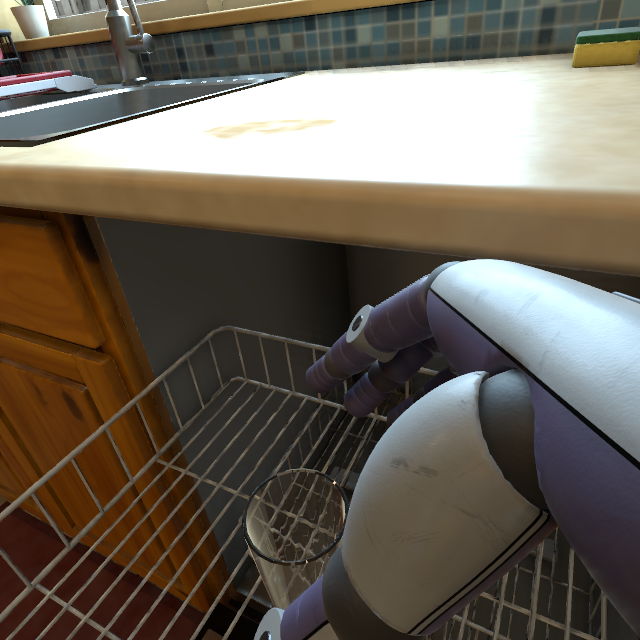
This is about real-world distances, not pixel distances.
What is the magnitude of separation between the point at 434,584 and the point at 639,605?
36 millimetres

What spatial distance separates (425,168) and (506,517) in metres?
0.21

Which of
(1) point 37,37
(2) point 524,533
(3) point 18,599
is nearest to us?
(2) point 524,533

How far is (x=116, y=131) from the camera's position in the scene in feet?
1.53

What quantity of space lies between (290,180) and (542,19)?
0.65 metres

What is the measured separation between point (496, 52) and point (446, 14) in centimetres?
10.0

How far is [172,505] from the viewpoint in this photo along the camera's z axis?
68.2cm

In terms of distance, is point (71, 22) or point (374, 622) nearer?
point (374, 622)

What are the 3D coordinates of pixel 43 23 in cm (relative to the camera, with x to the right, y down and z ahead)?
(-70.5, -75.6, 117.0)

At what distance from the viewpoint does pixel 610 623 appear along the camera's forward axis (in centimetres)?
62.1

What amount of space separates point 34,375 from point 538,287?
70.7cm

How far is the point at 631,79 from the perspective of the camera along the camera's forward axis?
0.43 meters

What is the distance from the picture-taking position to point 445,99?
436mm

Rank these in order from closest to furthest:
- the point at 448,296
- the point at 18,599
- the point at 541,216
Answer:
the point at 448,296, the point at 541,216, the point at 18,599

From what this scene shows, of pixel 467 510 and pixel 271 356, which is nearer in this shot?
pixel 467 510

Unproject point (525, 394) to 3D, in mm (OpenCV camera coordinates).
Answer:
(34, 12, 76)

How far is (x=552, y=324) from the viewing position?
0.259ft

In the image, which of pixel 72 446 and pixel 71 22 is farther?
pixel 71 22

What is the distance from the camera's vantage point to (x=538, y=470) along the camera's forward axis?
0.07 m

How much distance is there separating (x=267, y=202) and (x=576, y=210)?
160 millimetres

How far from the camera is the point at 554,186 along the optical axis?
0.20m

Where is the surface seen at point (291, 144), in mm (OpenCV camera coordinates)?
(-21, -127, 333)

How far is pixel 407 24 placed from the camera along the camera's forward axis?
758mm
